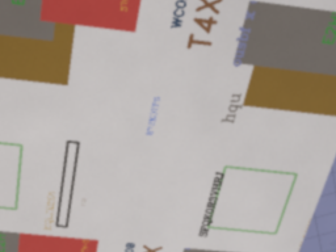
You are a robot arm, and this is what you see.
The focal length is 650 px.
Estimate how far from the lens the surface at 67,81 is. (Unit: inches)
8.4
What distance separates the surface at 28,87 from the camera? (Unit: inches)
8.4
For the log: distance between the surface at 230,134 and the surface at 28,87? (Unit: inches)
2.8
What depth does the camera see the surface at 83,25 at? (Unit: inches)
8.1
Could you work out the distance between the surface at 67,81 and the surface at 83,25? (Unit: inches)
0.8
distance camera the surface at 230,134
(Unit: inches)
9.1
